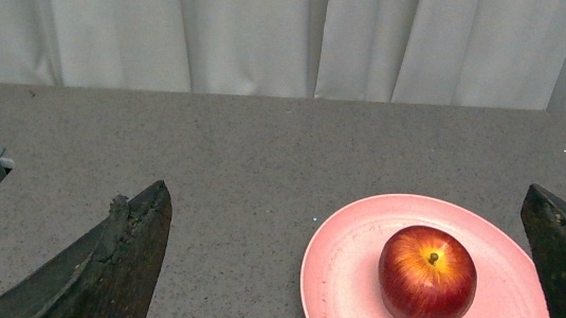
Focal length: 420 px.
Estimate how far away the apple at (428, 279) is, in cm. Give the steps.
Real size ≈ 7.7 cm
Edges: (380, 279), (476, 279)
Apparent size = 476 - 380 = 96 px
Depth = focal length × real size / apparent size = 420 × 7.7 / 96 = 33.7 cm
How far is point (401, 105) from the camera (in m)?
0.70
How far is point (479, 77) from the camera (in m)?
0.68
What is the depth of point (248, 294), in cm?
39.2
